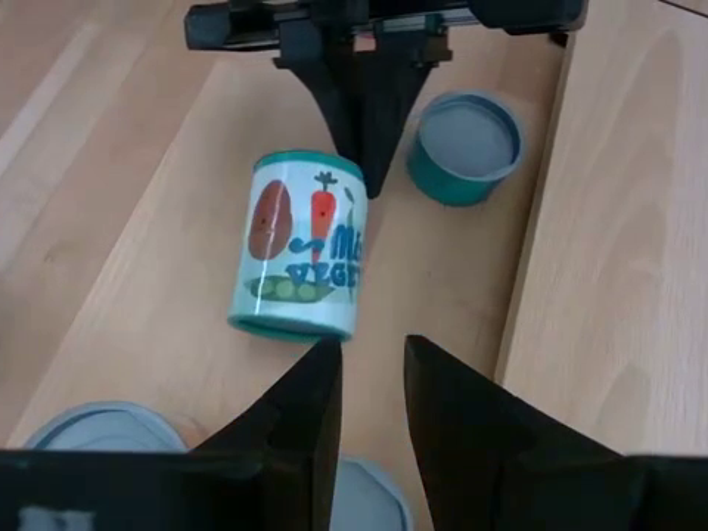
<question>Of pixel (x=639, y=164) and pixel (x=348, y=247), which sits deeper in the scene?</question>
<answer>pixel (x=639, y=164)</answer>
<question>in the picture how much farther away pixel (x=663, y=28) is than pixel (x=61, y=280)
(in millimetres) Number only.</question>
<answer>72</answer>
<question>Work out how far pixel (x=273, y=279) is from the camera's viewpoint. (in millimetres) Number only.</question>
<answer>209</answer>
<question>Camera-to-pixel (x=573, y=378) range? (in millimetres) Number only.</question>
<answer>231</answer>
